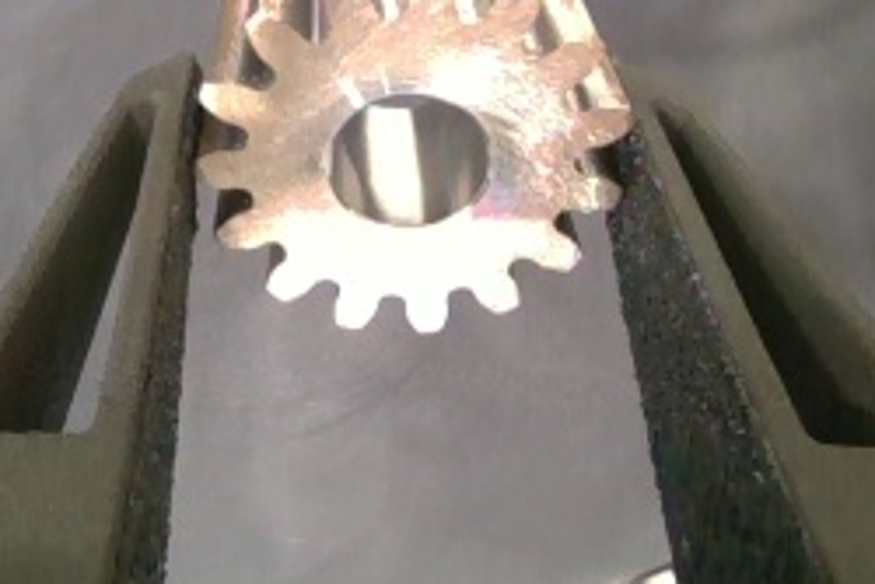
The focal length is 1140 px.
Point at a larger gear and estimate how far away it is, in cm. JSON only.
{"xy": [414, 99], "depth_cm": 11.2}
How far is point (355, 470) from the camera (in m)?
0.288
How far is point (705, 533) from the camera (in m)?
0.089
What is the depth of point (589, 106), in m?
0.106
